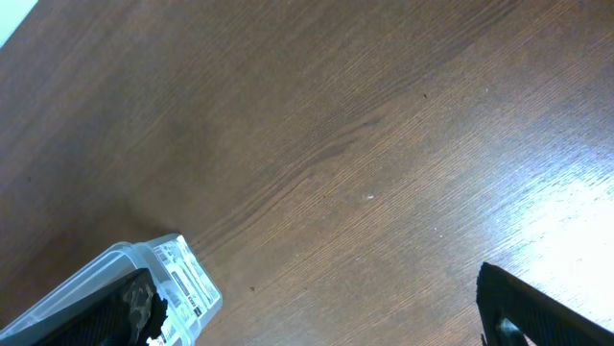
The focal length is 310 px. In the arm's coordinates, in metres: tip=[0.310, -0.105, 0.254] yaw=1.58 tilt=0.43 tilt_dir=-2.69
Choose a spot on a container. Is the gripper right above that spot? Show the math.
Container: at (163, 255)
Spot straight below the gripper: (349, 193)
Error right in the image ≈ -0.199 m
Error up in the image ≈ -0.068 m
Image right, in the arm's axes = (cos(yaw), sin(yaw)) = (cos(1.58), sin(1.58)) = (-0.009, 1.000)
Image up, in the arm's axes = (-sin(yaw), cos(yaw)) = (-1.000, -0.009)
Move = error right * image right + error up * image up = -0.199 * (-0.009, 1.000) + (-0.068) * (-1.000, -0.009) = (0.070, -0.198) m
New position = tip + move = (0.310, -0.105) + (0.070, -0.198) = (0.380, -0.303) m
Distance to move = sqrt(0.070^2 + (-0.198)^2) = 0.210 m
Lined up (within 0.02 m)? 0.210 >= 0.02, so no
